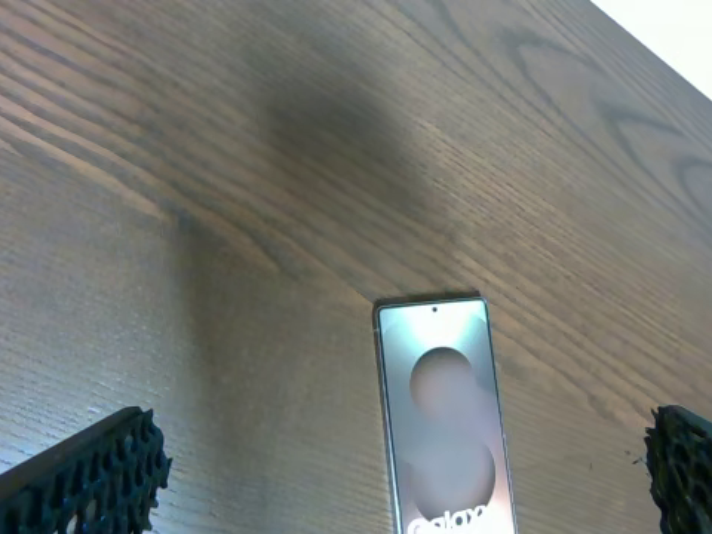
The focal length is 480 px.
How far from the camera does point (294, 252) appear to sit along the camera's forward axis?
0.280m

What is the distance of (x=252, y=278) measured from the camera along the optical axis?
0.270 m

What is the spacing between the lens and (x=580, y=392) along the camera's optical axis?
332 mm

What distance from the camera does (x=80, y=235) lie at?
246 mm

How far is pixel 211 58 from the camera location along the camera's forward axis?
0.285 metres

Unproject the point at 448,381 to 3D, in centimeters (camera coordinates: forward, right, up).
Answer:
(28.7, 5.6, -6.9)

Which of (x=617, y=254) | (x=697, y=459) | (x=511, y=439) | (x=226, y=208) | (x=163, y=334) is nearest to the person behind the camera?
(x=697, y=459)

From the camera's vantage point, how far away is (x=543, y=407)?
319mm

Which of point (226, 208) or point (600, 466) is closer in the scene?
point (226, 208)

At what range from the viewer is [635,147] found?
400mm

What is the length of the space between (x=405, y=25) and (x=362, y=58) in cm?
4.7

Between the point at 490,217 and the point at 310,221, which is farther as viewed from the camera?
the point at 490,217

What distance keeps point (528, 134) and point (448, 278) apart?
0.455 feet

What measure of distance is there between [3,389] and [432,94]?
0.959 feet

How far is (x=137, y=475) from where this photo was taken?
3.68 inches

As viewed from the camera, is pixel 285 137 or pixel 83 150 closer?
pixel 83 150

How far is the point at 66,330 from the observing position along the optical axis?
0.777 ft

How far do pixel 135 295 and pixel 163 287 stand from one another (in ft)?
0.044

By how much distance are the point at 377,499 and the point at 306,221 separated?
163 mm

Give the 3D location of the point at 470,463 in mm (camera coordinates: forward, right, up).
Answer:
(282, 69, -118)

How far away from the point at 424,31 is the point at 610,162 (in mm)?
188

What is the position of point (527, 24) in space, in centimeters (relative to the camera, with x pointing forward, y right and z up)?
(38.0, 14.0, 19.8)

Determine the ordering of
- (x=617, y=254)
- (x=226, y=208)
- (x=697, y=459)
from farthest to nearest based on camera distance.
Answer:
(x=617, y=254) → (x=226, y=208) → (x=697, y=459)
